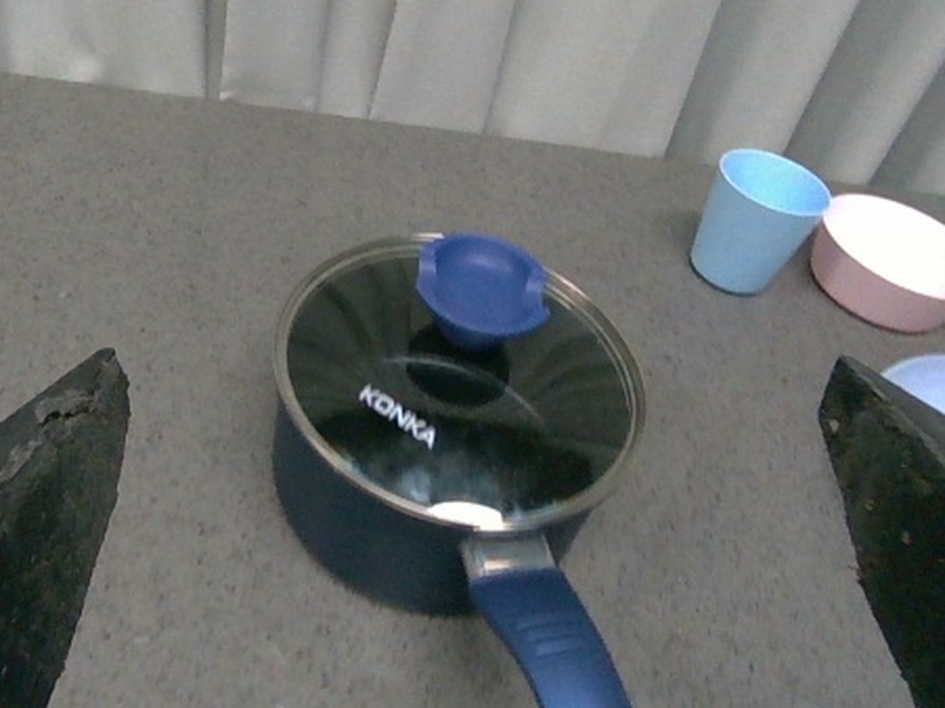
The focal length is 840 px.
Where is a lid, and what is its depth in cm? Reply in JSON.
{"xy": [447, 451], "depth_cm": 32.4}
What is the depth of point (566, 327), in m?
0.414
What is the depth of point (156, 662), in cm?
33.2
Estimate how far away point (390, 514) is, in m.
0.316
